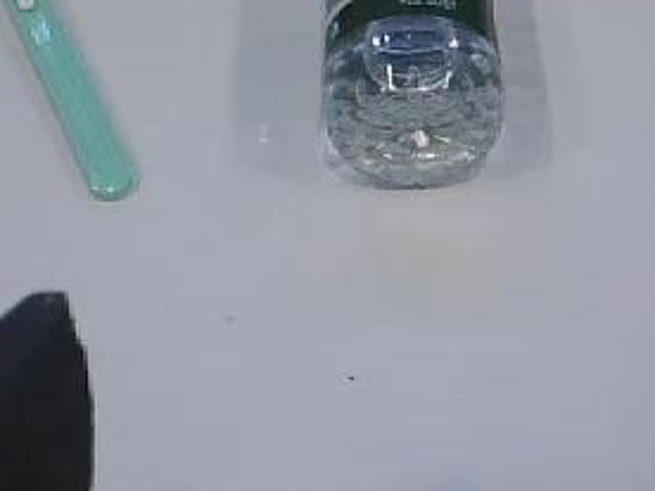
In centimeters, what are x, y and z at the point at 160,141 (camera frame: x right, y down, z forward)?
(-6.0, -3.8, 42.3)

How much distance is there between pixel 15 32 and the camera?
1.495 feet

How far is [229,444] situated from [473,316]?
8.5cm

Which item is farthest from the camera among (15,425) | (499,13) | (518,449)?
(499,13)

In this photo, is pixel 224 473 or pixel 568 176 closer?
pixel 224 473

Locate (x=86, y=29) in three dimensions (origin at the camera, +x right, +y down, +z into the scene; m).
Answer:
(-0.094, -0.084, 0.454)

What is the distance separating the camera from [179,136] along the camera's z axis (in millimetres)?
422

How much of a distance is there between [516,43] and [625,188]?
7.5 cm

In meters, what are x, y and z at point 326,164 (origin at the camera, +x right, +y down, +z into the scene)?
(-0.001, -0.028, 0.411)

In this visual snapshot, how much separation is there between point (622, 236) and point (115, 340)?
16.8cm

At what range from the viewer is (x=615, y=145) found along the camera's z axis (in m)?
0.404

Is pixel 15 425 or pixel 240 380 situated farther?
pixel 240 380

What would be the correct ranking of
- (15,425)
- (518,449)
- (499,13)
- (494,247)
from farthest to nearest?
(499,13) → (494,247) → (518,449) → (15,425)

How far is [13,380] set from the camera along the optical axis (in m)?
0.101

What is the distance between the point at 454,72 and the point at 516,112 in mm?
62

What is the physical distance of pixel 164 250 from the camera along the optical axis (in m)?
0.398

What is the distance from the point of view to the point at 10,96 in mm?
439

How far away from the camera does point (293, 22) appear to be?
0.448m

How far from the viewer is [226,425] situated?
364 mm

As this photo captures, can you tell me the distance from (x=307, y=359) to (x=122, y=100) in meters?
0.128

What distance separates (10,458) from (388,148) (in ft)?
0.937

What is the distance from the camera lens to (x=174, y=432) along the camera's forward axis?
36.5cm
